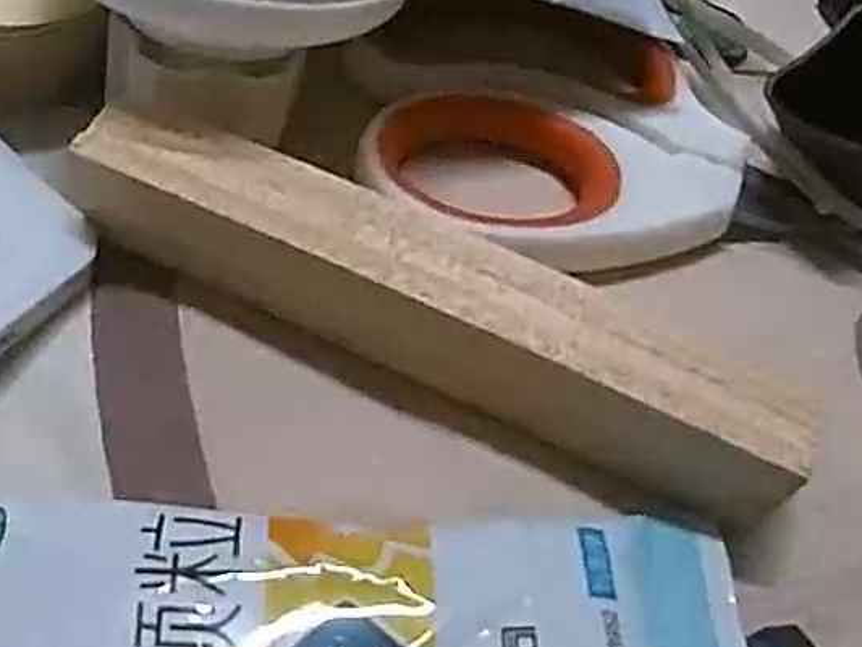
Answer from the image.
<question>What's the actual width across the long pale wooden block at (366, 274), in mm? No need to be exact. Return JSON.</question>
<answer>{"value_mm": 19}</answer>
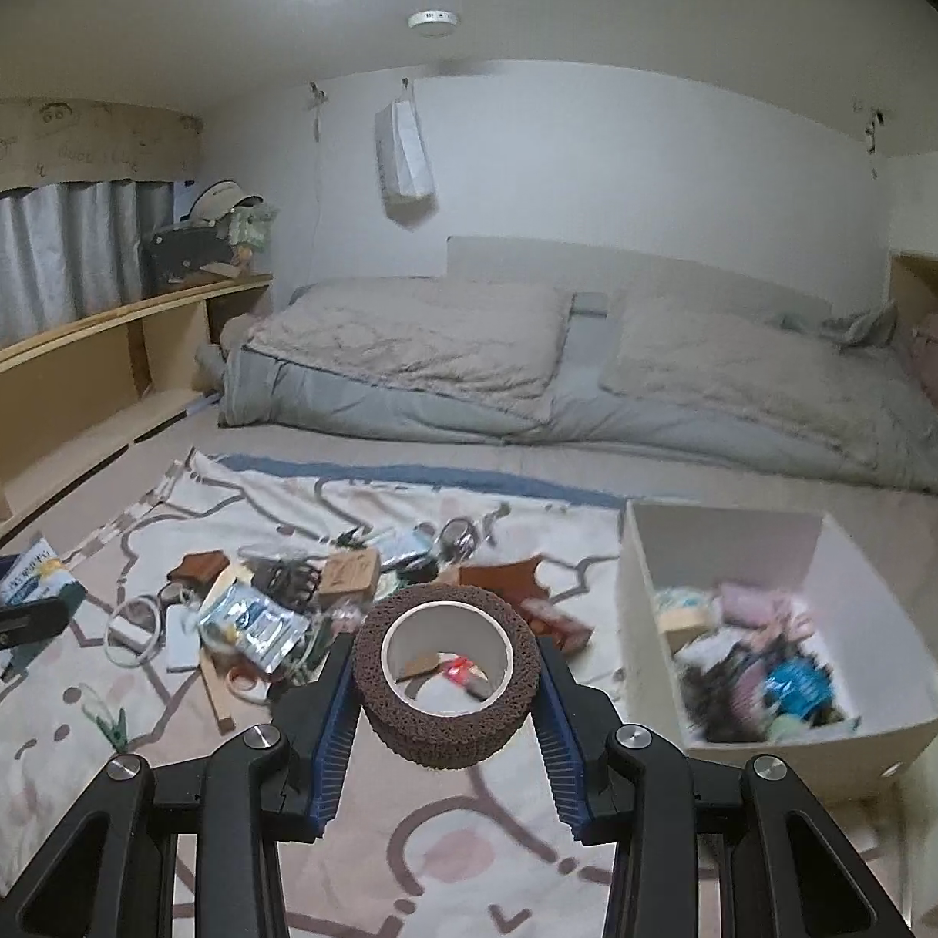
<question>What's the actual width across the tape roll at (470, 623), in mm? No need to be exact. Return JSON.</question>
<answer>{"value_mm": 40}</answer>
